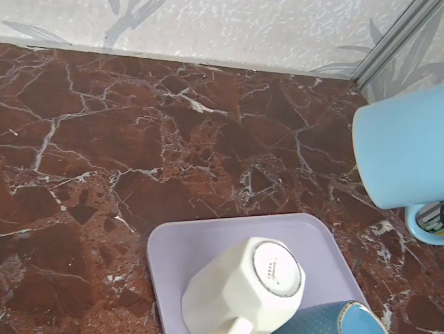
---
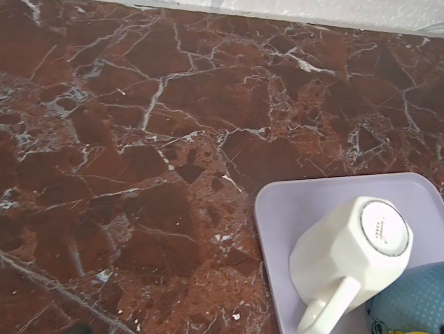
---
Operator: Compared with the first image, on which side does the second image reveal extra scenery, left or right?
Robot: Left.
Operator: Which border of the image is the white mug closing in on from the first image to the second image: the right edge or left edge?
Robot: Right edge.
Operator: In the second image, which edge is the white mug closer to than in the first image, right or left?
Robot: Right.
